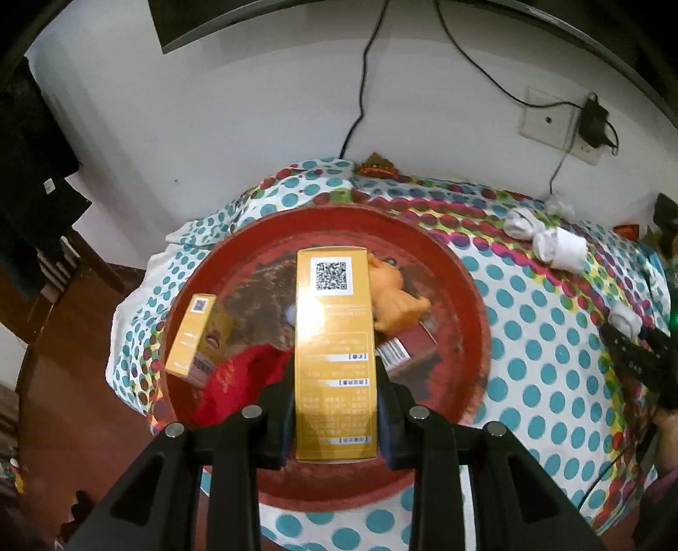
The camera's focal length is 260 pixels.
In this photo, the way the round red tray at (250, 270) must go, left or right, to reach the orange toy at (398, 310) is right.
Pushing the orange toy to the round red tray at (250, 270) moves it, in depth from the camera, farther
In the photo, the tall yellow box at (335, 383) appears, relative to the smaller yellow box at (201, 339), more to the right.
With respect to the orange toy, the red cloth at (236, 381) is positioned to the left in the frame.
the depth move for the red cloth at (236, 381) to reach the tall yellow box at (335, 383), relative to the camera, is closer
